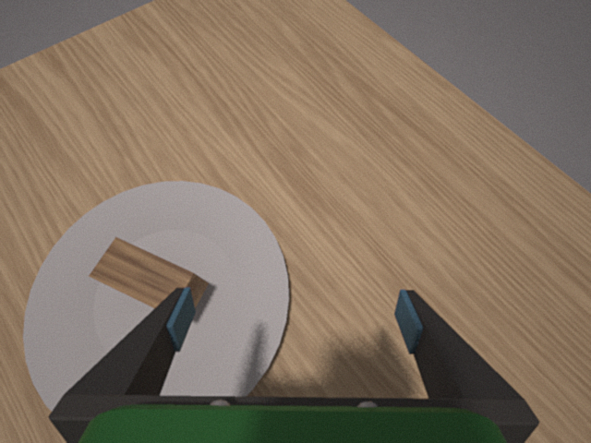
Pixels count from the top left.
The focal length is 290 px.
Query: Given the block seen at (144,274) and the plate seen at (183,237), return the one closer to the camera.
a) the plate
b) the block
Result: b
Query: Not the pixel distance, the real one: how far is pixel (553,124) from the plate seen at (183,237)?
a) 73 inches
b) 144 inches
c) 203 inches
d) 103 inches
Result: a
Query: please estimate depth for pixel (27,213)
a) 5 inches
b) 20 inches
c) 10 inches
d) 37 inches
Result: c
